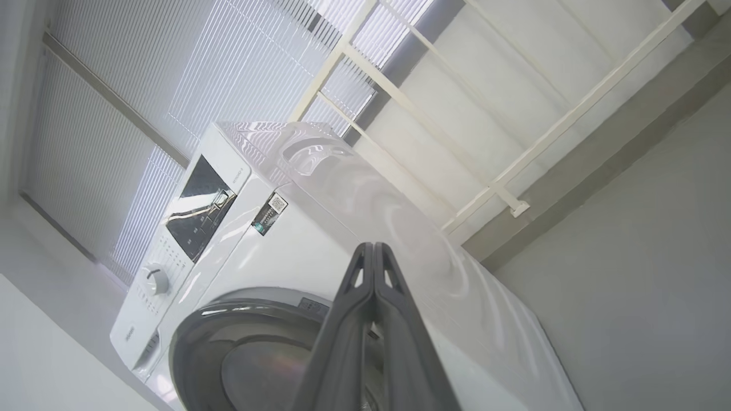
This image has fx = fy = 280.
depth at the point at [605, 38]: 93 centimetres
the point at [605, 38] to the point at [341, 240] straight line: 124 centimetres
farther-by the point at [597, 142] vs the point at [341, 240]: 65 centimetres
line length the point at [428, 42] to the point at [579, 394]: 121 centimetres
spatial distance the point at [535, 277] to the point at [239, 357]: 92 centimetres
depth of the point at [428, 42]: 108 centimetres
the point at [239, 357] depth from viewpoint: 48 centimetres
